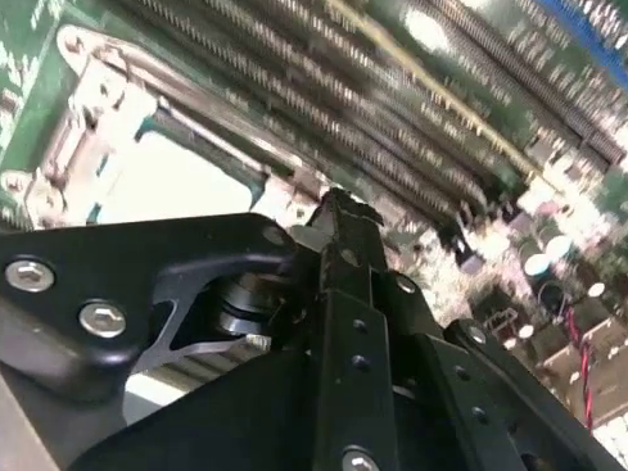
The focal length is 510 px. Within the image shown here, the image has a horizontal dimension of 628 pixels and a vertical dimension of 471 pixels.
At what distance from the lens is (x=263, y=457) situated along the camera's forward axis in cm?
6.5

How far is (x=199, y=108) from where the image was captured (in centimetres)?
15.1

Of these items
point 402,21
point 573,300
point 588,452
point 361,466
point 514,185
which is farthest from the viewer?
point 573,300

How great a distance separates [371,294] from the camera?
111mm

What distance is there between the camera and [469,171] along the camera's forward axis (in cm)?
16.2

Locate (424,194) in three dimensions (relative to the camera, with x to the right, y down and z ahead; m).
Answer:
(0.036, -0.013, 0.168)

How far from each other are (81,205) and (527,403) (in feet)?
0.467

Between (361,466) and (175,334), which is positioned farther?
(175,334)

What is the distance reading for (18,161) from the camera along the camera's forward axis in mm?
164

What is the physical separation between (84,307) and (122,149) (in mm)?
96

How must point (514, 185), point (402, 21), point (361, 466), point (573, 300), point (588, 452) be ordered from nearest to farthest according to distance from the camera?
point (361, 466)
point (588, 452)
point (402, 21)
point (514, 185)
point (573, 300)

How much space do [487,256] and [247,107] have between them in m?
0.087

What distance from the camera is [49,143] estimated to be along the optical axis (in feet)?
0.512

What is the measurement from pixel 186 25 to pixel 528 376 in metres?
0.122

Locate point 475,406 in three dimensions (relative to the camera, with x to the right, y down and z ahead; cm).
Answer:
(2.6, 2.8, 8.2)

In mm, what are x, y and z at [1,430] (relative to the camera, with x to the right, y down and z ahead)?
(-42, 26, 67)

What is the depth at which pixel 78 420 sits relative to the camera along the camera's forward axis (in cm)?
6.5

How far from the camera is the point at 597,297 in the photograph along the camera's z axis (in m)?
0.185

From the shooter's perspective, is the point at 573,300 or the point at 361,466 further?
the point at 573,300

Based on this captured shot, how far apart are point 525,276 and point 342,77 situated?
0.102 m

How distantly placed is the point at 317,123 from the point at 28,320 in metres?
0.108

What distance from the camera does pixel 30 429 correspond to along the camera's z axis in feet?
0.203
